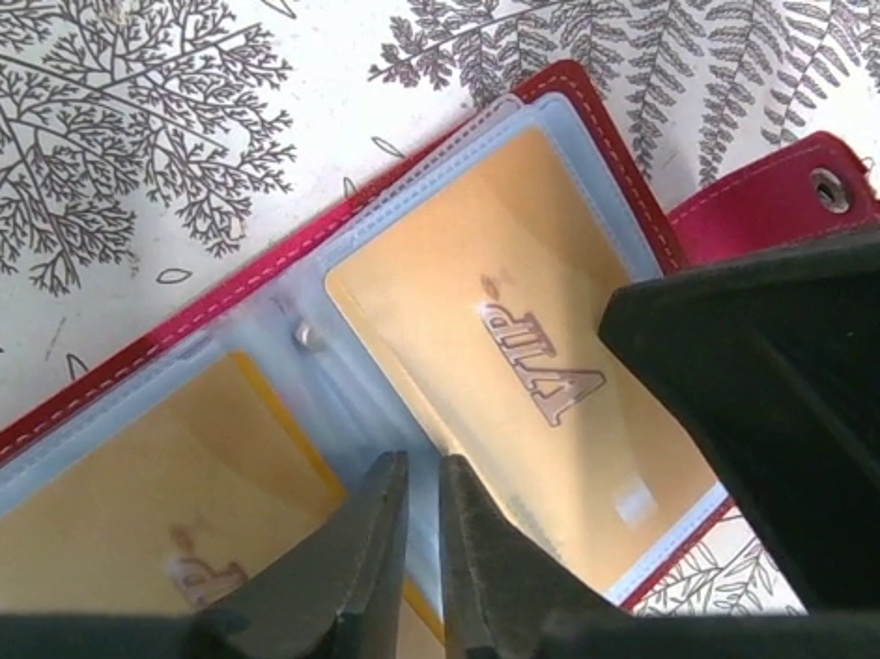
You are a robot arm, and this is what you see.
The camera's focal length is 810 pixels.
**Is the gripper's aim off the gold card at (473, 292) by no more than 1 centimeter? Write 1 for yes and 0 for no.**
0

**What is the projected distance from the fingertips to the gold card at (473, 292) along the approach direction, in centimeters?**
I'd say 2.7 centimeters.

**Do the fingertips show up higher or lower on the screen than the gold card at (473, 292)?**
The fingertips are lower in the picture.

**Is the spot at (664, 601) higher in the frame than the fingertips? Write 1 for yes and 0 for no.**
0.

